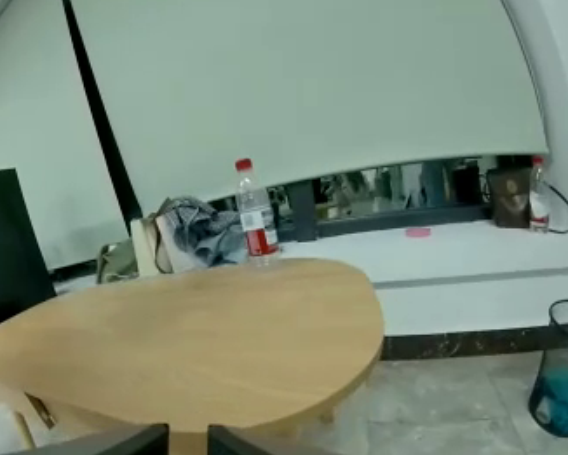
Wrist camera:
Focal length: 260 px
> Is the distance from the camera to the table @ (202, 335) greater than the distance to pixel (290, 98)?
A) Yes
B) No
B)
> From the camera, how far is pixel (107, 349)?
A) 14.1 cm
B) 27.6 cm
B)
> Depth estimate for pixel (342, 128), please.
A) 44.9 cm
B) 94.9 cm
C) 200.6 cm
B)
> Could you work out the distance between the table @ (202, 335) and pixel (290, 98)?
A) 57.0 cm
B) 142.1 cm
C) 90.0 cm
C)
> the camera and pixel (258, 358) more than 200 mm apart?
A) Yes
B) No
A)
